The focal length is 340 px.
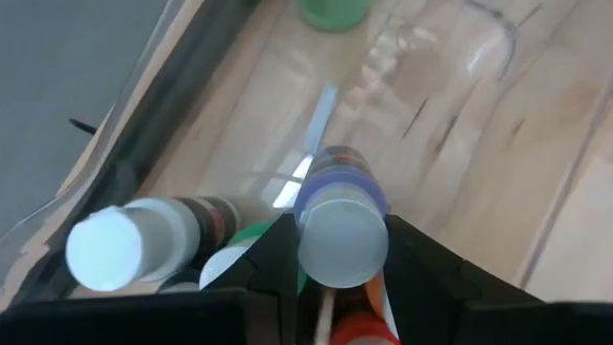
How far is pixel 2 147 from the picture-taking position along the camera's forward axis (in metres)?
1.131

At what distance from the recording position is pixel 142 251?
0.113 metres

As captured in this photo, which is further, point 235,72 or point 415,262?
point 235,72

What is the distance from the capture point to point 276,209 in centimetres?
21.1

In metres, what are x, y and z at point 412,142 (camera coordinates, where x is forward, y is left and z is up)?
(0.205, -0.064, 0.018)

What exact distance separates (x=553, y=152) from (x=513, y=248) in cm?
6.2

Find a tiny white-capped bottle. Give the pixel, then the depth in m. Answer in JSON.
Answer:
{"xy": [342, 214], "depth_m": 0.090}

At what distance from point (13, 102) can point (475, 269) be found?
1474 mm

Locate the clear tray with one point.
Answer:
(139, 114)

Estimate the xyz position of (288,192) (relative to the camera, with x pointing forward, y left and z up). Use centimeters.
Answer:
(21.1, 1.1, -1.2)

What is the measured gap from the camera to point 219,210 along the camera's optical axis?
0.187m

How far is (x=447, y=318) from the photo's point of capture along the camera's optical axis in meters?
0.061

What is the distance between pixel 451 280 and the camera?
2.57 inches

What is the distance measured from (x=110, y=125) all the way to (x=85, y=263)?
0.128 m

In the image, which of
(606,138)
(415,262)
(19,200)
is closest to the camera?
(415,262)

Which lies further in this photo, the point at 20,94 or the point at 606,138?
the point at 20,94

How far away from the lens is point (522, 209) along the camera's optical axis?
19.5 cm

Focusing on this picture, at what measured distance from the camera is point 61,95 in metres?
1.124

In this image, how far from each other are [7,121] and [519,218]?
145.2cm
